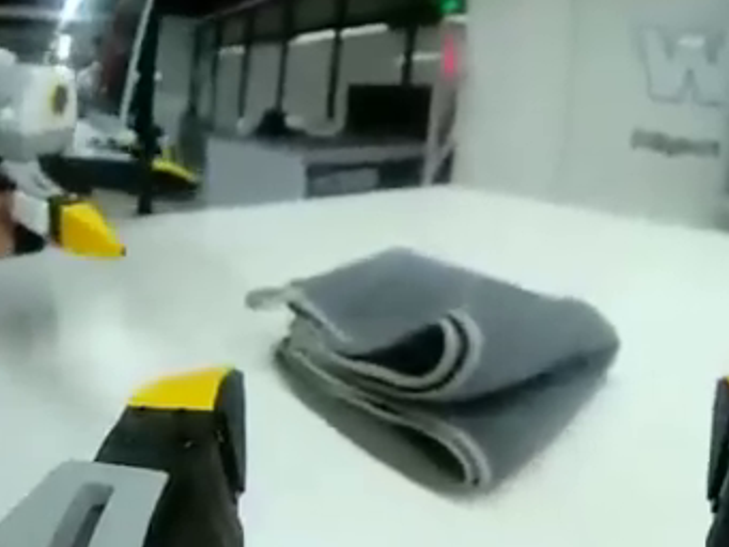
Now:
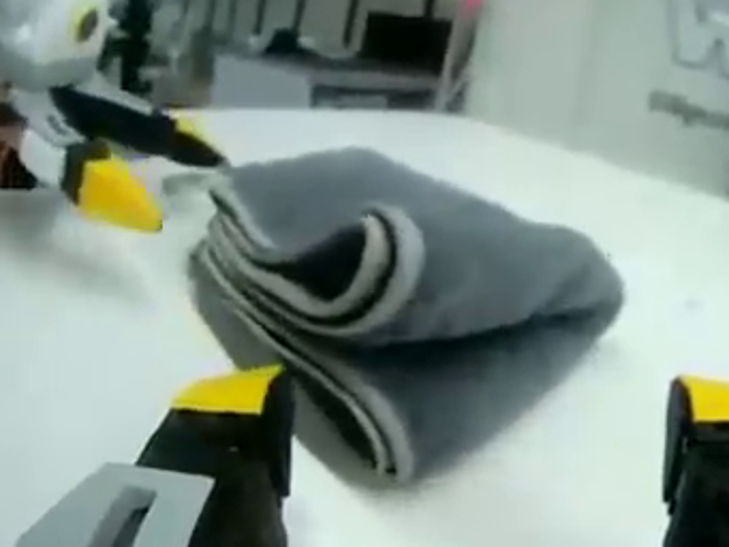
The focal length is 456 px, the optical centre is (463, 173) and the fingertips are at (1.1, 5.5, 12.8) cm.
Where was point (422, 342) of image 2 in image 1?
[485, 396]
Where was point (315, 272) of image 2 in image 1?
[403, 357]
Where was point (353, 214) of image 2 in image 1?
[421, 312]
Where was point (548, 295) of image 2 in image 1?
[564, 348]
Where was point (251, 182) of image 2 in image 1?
[319, 291]
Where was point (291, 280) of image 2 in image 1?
[384, 365]
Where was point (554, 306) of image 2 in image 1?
[569, 355]
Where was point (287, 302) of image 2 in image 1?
[384, 380]
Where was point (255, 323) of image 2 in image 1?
[357, 399]
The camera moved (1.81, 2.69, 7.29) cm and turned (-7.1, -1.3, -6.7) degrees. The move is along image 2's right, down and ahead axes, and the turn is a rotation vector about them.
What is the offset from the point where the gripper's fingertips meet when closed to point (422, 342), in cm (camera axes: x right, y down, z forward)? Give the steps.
Same point in image 1: (485, 396)
Lens distortion: significant, but it mostly cancels in the depth
Corrected for the turn = (485, 396) rotated by (7.1, 1.3, 6.7) degrees = (472, 331)
Shift in x = 472 - 422 = 50 px
Pixels from centre = 472 - 463 = 9 px
Depth = (focal length × move right - pixels from centre × move ahead) / shift = (456 × 1.81 - 9 × 7.29) / 50 = (825.36 - 65.61) / 50 = 759.75 / 50 = 15.2 cm
Right of the camera ≈ -1.5 cm
Down from the camera ≈ 6.0 cm
Offset = (right, down, depth) - fingertips = (-1.5, 6.0, 15.2) - (1.1, 5.5, 12.8) = (-2.6, 0.5, 2.4) cm
Between the fingers? no
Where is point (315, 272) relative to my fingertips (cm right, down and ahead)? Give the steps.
Same point in image 1: (403, 357)
Lens distortion: small
Corrected for the turn = (403, 357) rotated by (7.1, 1.3, 6.7) degrees = (399, 287)
Shift in x = 399 - 315 = 84 px
Pixels from centre = 399 - 463 = -64 px
Depth = (focal length × move right - pixels from centre × move ahead) / shift = (456 × 1.81 - (-64) × 7.29) / 84 = (825.36 - (-466.56)) / 84 = 1291.92 / 84 = 15.4 cm
Right of the camera ≈ -5.3 cm
Down from the camera ≈ 3.6 cm
Offset = (right, down, depth) - fingertips = (-5.3, 3.6, 15.4) - (1.1, 5.5, 12.8) = (-6.4, -1.9, 2.6) cm
Between the fingers? no
